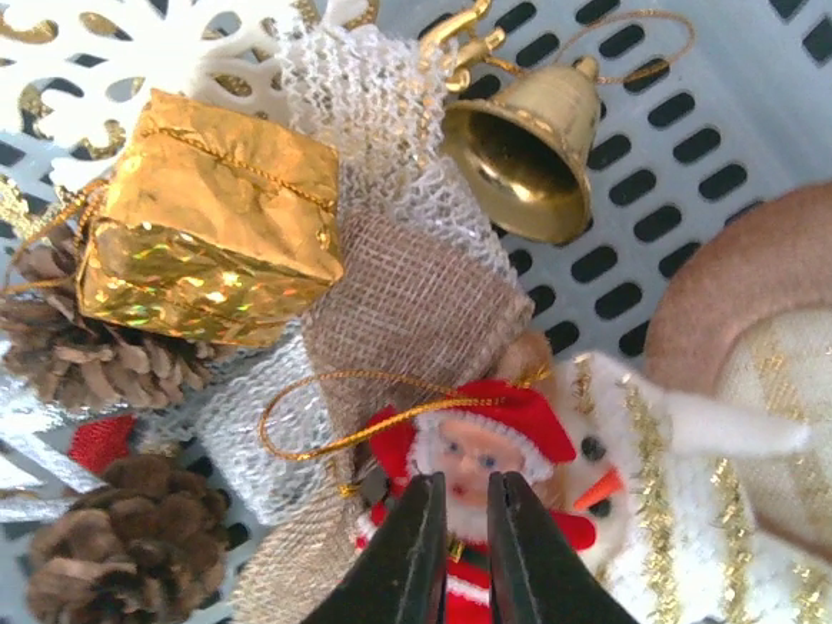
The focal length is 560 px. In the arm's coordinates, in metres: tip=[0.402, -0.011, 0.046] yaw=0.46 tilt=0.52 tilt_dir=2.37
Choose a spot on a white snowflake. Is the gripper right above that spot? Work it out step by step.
White snowflake: at (145, 6)
Going straight down, the gripper lands at: (467, 501)
Error right in the image: about -0.054 m
Error up in the image: about 0.087 m
Image right, in the arm's axes = (cos(yaw), sin(yaw)) = (cos(0.46), sin(0.46)) = (0.896, 0.444)
Image up, in the arm's axes = (-sin(yaw), cos(yaw)) = (-0.444, 0.896)
Move = error right * image right + error up * image up = -0.054 * (0.896, 0.444) + 0.087 * (-0.444, 0.896) = (-0.087, 0.054) m
Target = tip + move = (0.402, -0.011) + (-0.087, 0.054) = (0.315, 0.043) m
Distance to move = sqrt((-0.087)^2 + 0.054^2) = 0.102 m
Lined up (within 0.02 m)? 0.102 >= 0.02, so no
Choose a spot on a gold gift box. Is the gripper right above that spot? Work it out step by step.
Gold gift box: at (216, 220)
Going straight down, the gripper lands at: (467, 501)
Error right in the image: about -0.035 m
Error up in the image: about 0.046 m
Image right, in the arm's axes = (cos(yaw), sin(yaw)) = (cos(0.46), sin(0.46)) = (0.896, 0.444)
Image up, in the arm's axes = (-sin(yaw), cos(yaw)) = (-0.444, 0.896)
Move = error right * image right + error up * image up = -0.035 * (0.896, 0.444) + 0.046 * (-0.444, 0.896) = (-0.052, 0.026) m
Target = tip + move = (0.402, -0.011) + (-0.052, 0.026) = (0.350, 0.015) m
Distance to move = sqrt((-0.052)^2 + 0.026^2) = 0.058 m
Lined up (within 0.02 m)? 0.058 >= 0.02, so no
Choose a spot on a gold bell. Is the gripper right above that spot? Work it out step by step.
Gold bell: at (529, 150)
Going straight down, the gripper lands at: (467, 501)
Error right in the image: about 0.010 m
Error up in the image: about 0.067 m
Image right, in the arm's axes = (cos(yaw), sin(yaw)) = (cos(0.46), sin(0.46)) = (0.896, 0.444)
Image up, in the arm's axes = (-sin(yaw), cos(yaw)) = (-0.444, 0.896)
Move = error right * image right + error up * image up = 0.010 * (0.896, 0.444) + 0.067 * (-0.444, 0.896) = (-0.021, 0.064) m
Target = tip + move = (0.402, -0.011) + (-0.021, 0.064) = (0.381, 0.053) m
Distance to move = sqrt((-0.021)^2 + 0.064^2) = 0.067 m
Lined up (within 0.02 m)? 0.067 >= 0.02, so no
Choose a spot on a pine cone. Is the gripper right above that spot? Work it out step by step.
Pine cone: at (122, 579)
Going straight down, the gripper lands at: (467, 501)
Error right in the image: about -0.063 m
Error up in the image: about -0.015 m
Image right, in the arm's axes = (cos(yaw), sin(yaw)) = (cos(0.46), sin(0.46)) = (0.896, 0.444)
Image up, in the arm's axes = (-sin(yaw), cos(yaw)) = (-0.444, 0.896)
Move = error right * image right + error up * image up = -0.063 * (0.896, 0.444) + (-0.015) * (-0.444, 0.896) = (-0.050, -0.041) m
Target = tip + move = (0.402, -0.011) + (-0.050, -0.041) = (0.352, -0.052) m
Distance to move = sqrt((-0.050)^2 + (-0.041)^2) = 0.065 m
Lined up (within 0.02 m)? 0.065 >= 0.02, so no
